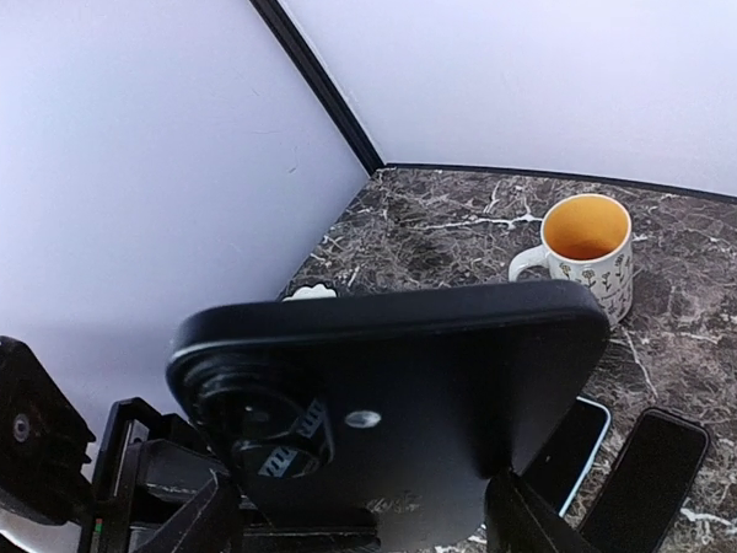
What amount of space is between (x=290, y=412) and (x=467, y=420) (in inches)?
1.27

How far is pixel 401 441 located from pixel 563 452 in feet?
1.116

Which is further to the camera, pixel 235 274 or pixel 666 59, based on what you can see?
pixel 235 274

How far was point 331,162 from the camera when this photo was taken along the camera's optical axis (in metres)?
0.812

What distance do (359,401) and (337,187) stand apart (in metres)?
0.798

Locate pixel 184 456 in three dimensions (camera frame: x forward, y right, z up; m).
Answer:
(0.126, -0.063, -0.061)

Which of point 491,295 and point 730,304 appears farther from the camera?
point 730,304

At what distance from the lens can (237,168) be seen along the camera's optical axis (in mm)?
675

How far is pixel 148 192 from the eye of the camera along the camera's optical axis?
57.4 cm

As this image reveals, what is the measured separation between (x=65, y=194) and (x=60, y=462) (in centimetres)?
55.0

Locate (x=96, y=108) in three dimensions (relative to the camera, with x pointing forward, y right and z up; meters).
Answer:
(0.489, -0.392, 0.244)

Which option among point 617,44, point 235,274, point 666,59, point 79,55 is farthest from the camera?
point 235,274

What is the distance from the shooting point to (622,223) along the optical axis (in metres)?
0.344

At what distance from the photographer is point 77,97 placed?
46.5 cm

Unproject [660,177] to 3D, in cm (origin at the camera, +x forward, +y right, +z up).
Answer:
(47.8, 40.4, 13.8)

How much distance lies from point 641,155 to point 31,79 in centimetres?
84.4

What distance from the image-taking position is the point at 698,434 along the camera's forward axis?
27.4 cm

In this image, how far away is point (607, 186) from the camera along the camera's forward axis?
20.20 inches

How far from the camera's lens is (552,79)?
479 millimetres

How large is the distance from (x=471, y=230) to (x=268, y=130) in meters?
0.392

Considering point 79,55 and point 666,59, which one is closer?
point 666,59

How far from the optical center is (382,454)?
77 millimetres

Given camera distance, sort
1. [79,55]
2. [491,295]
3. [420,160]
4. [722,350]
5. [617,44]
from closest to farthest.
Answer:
[491,295] < [722,350] < [617,44] < [79,55] < [420,160]
